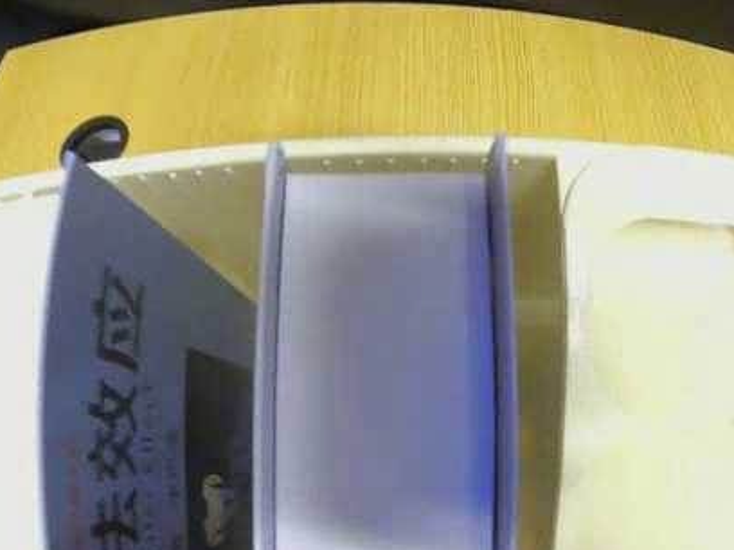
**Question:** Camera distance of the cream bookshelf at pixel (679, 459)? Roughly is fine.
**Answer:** About 0.14 meters

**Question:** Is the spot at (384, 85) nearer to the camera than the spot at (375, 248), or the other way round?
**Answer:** The spot at (375, 248)

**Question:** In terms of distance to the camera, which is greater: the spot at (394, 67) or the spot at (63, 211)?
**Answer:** The spot at (394, 67)

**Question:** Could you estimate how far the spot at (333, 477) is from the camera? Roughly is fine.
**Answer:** About 0.08 meters

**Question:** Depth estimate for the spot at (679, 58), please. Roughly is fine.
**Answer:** About 0.38 meters

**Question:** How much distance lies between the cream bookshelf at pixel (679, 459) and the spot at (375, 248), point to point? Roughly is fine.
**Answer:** About 0.12 meters

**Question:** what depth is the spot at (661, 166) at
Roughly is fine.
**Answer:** About 0.14 meters

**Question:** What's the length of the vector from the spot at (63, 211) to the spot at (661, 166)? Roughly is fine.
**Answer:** About 0.14 meters

